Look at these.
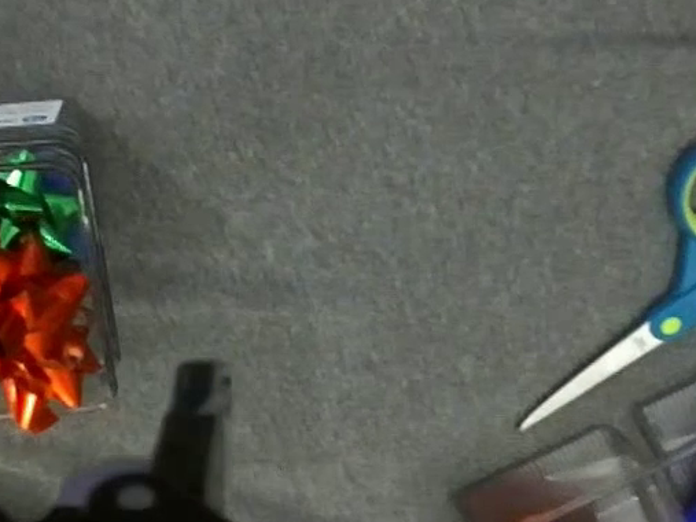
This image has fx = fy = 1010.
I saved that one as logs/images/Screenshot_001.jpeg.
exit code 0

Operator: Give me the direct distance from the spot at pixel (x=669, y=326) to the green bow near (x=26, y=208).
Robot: 32.4 cm
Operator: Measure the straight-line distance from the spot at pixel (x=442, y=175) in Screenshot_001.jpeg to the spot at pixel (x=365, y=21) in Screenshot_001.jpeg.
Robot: 8.1 cm
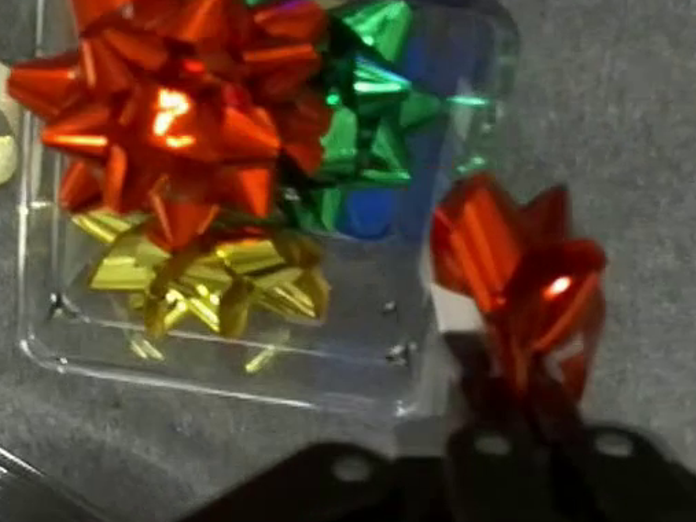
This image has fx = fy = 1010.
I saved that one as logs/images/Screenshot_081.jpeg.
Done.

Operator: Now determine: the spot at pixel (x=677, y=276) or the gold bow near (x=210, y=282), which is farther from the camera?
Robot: the spot at pixel (x=677, y=276)
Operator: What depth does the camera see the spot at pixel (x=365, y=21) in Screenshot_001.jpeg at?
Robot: 42.6 cm
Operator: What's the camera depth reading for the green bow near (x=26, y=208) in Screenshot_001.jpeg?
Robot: 35.8 cm
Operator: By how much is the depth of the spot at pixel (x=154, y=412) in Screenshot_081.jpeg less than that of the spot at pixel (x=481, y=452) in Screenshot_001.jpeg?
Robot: 18.7 cm
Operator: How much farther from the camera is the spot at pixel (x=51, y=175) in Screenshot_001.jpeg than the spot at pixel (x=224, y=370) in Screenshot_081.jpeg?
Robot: 10.7 cm
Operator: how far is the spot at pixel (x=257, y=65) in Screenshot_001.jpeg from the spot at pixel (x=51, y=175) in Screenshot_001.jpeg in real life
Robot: 11.2 cm
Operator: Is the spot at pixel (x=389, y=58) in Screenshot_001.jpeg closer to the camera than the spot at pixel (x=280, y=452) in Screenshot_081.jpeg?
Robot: no
